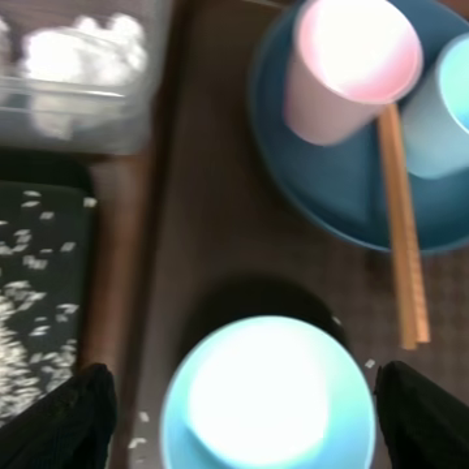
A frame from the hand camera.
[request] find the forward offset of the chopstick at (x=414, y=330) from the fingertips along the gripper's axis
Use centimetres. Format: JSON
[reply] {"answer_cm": 11.6}
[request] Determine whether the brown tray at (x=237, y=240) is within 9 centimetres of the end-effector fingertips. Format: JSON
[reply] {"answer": false}
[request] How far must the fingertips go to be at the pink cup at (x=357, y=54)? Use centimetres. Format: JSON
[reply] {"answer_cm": 22.7}
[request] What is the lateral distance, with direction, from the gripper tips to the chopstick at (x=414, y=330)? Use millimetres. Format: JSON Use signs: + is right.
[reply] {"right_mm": 96}
